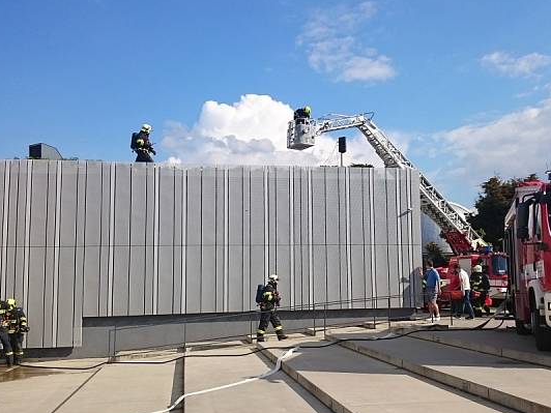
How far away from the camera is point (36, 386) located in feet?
40.0

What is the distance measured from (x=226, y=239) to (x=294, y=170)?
3.01 m

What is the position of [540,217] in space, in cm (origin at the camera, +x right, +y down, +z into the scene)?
(415, 18, 928)

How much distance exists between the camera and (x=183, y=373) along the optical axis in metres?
11.7

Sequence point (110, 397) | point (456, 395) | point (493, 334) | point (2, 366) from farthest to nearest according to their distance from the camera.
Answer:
point (2, 366)
point (493, 334)
point (110, 397)
point (456, 395)

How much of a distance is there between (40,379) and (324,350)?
20.1ft

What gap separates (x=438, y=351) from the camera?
34.9 feet

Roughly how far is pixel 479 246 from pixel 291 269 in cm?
1357

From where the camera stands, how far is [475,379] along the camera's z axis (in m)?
7.31

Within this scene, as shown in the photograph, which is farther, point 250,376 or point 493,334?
point 493,334

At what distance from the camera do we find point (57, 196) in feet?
58.5

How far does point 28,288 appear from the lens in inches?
688

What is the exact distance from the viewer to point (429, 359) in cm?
947

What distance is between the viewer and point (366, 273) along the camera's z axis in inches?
735

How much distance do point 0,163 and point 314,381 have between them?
1299cm

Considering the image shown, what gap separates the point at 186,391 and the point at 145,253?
9.13 meters

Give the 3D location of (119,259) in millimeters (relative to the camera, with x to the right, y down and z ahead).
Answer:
(-4456, 1520, 17852)

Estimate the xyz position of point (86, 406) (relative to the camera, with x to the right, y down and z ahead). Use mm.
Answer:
(-2778, 2953, 9196)

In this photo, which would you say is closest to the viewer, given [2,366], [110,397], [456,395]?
[456,395]

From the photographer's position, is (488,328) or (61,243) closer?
(488,328)

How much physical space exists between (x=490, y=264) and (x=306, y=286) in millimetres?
7129

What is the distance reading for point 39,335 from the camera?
17283 millimetres
